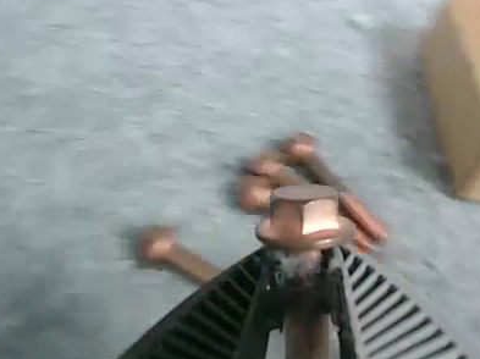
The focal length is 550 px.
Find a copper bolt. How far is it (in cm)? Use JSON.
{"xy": [160, 246], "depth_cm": 23.4}
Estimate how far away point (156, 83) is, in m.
0.332
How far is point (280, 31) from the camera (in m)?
0.416
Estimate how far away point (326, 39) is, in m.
0.425
